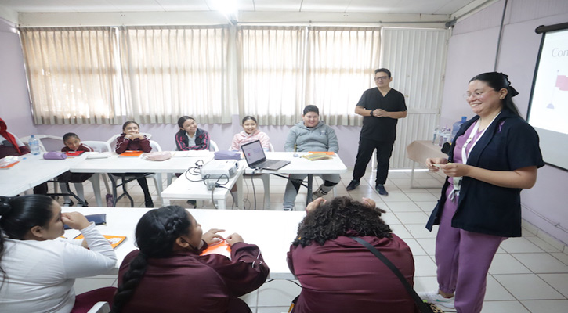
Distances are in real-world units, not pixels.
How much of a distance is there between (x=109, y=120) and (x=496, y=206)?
17.3 feet

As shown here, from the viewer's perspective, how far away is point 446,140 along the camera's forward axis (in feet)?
13.5

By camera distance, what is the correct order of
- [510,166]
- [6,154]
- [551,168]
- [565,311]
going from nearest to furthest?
1. [510,166]
2. [565,311]
3. [551,168]
4. [6,154]

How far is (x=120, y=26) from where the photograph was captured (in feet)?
14.9

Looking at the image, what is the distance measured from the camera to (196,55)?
467 cm

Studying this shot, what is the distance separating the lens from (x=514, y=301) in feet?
6.77

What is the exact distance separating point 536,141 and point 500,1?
302 centimetres

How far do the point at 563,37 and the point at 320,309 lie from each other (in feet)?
10.5

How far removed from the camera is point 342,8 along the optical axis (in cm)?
434

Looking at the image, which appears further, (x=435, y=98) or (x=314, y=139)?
(x=435, y=98)

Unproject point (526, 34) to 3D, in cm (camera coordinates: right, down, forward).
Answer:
(249, -125, 306)

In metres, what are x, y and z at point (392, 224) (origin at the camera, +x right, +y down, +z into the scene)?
(1.16, 0.73, 3.19)

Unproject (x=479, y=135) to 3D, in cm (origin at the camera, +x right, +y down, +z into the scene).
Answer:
(101, -11, 154)

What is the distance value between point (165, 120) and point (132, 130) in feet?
4.44

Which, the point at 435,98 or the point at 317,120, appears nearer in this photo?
the point at 317,120

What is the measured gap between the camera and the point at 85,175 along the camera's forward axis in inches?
127

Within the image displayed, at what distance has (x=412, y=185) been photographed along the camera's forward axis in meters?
4.32

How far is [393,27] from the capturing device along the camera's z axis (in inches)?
180

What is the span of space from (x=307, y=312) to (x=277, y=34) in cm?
429

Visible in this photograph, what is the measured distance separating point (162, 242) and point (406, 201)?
3.44m

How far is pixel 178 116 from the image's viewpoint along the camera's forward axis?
16.0ft

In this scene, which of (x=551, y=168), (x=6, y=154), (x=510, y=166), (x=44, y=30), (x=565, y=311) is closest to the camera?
(x=510, y=166)

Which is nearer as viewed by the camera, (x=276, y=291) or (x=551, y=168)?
(x=276, y=291)
